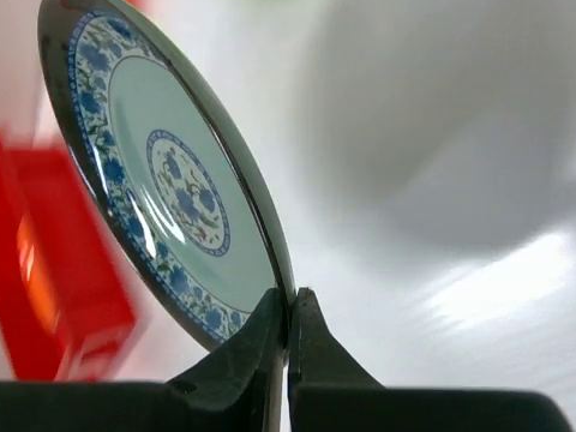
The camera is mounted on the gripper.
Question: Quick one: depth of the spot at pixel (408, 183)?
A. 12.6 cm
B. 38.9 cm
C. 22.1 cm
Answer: C.

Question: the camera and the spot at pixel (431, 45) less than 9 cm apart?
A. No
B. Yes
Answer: A.

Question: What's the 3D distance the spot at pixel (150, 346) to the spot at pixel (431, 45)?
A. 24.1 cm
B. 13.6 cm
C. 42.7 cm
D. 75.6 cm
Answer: C.

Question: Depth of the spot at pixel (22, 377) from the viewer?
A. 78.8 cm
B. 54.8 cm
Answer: A.

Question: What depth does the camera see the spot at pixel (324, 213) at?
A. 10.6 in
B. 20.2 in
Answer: A.

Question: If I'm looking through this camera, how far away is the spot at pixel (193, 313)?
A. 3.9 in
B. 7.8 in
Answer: B.

